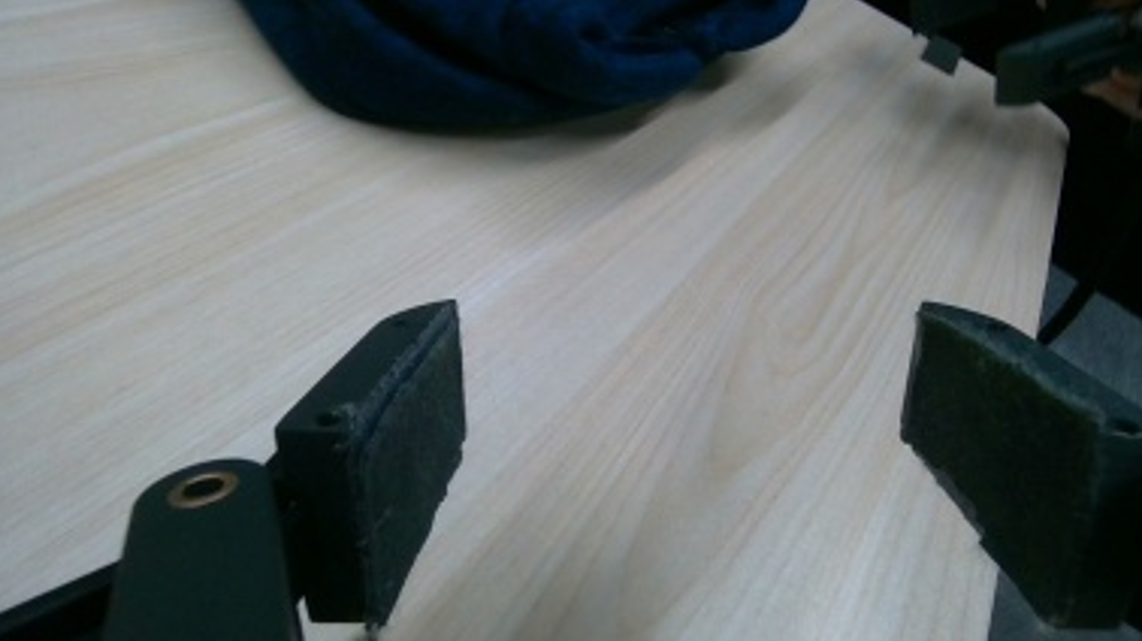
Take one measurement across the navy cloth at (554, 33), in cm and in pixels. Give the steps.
Real size ≈ 17.6 cm
Edges: (261, 33), (780, 33)
Size in the image = 780 - 261 = 519 px
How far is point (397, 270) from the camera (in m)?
0.161
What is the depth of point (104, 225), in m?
0.145
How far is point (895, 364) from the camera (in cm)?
19.2
